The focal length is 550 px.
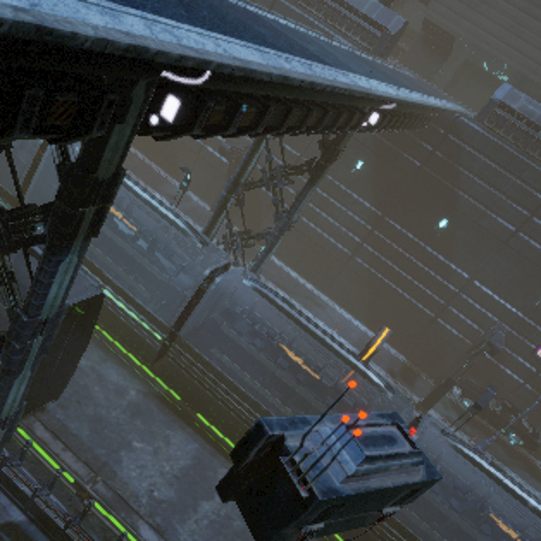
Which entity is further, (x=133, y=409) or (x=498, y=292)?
(x=498, y=292)

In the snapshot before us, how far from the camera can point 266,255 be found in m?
22.7

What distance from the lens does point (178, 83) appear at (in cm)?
885

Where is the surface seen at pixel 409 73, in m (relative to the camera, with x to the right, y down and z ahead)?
(7.93, -11.43, 37.87)

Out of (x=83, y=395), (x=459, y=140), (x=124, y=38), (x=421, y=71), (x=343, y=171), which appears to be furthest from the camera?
(x=421, y=71)

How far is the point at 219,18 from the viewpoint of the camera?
407 inches

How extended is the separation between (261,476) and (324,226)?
1159 inches

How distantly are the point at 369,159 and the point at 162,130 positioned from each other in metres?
25.9

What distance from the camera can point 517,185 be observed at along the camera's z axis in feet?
103

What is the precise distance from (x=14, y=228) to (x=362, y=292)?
2753 cm

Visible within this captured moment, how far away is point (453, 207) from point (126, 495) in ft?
78.4

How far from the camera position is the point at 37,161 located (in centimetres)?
2130

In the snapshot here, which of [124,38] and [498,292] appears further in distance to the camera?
[498,292]

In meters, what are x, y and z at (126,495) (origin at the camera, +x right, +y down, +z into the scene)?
(-4.69, 7.37, 16.68)

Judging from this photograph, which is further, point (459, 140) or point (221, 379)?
point (459, 140)

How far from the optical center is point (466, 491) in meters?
18.9

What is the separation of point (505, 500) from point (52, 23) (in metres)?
29.9

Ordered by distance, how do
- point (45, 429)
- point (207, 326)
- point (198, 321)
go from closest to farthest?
point (45, 429)
point (198, 321)
point (207, 326)

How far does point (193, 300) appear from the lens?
65.9 ft

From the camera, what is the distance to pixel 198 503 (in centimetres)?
1810

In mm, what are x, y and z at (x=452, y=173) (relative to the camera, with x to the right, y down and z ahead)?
(9261, -4750, 32514)

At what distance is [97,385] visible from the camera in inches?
791

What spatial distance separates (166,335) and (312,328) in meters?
5.37
